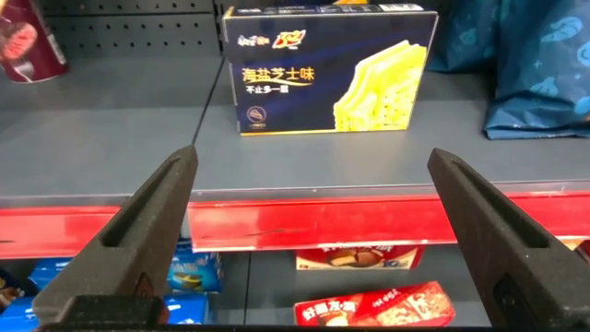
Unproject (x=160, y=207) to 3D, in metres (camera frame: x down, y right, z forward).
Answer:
(0.012, -0.040, 0.088)

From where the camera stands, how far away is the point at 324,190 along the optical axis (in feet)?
0.765

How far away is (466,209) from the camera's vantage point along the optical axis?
3.86 inches

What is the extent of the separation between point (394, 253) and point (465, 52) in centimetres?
39.9

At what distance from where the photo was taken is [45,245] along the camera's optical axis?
235 millimetres

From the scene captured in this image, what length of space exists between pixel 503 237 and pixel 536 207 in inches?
8.25

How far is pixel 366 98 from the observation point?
27.3cm

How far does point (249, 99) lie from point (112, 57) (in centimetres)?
32.3

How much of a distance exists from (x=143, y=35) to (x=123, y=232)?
0.460m

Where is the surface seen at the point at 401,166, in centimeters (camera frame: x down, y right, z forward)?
(0.1, 8.9, 25.6)

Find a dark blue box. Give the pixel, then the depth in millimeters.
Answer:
(328, 68), 255 millimeters

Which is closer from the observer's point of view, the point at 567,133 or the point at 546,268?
the point at 546,268

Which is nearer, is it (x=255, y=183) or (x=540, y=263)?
(x=540, y=263)

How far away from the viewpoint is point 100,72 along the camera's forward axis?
0.414 m

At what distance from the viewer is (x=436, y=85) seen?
14.64 inches

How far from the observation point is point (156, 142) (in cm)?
28.7

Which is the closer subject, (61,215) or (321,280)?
(61,215)

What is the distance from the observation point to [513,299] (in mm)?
76
